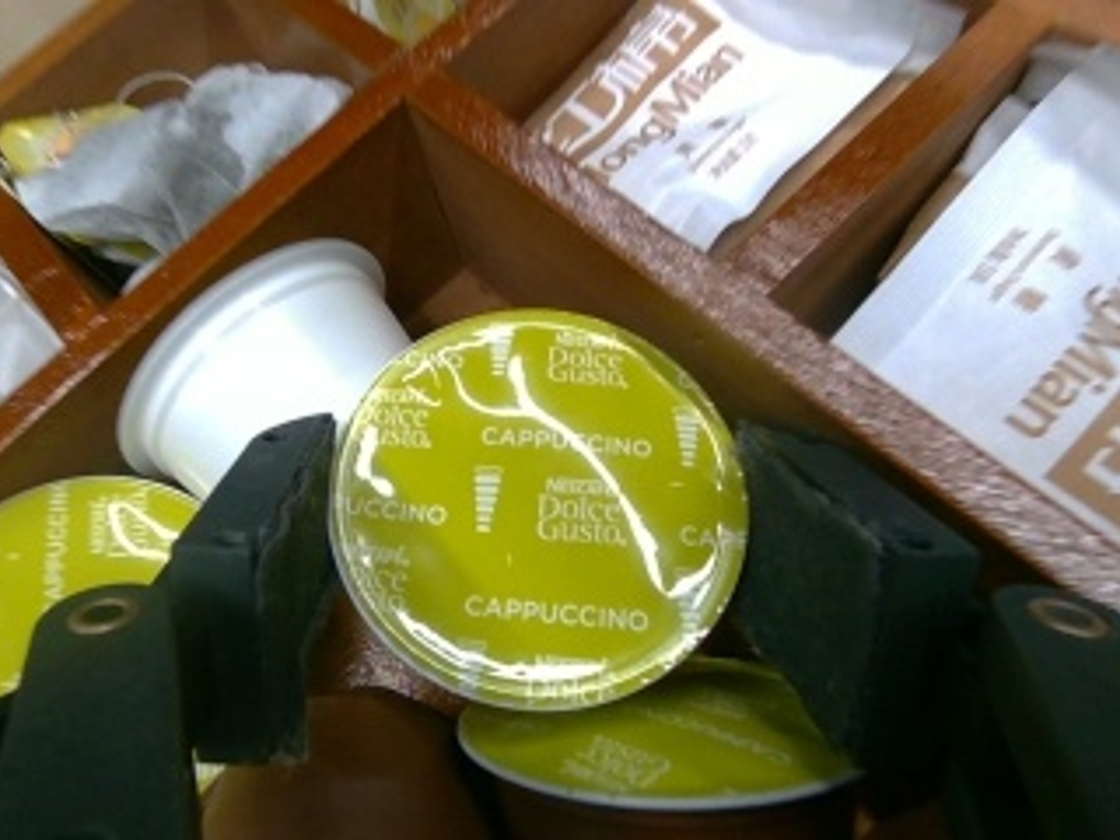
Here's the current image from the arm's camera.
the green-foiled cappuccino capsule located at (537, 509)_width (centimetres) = 4.5
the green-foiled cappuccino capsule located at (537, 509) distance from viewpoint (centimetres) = 8.3
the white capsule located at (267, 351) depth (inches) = 4.3
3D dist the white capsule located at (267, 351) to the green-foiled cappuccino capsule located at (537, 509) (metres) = 0.048
